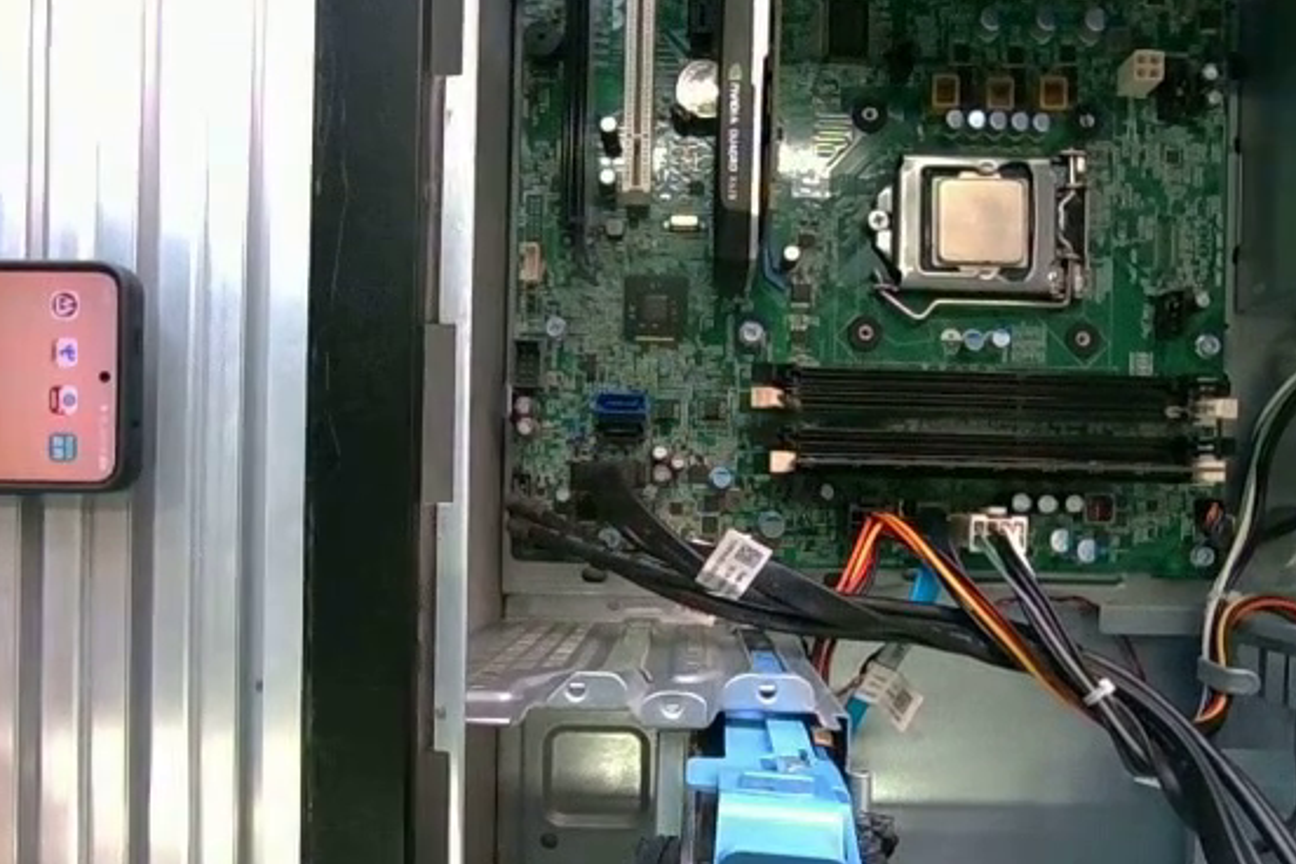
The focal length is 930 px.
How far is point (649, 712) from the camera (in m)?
0.175
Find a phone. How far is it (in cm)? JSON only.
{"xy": [29, 372], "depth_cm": 31.6}
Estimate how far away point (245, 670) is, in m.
0.333
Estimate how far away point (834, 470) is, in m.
0.305
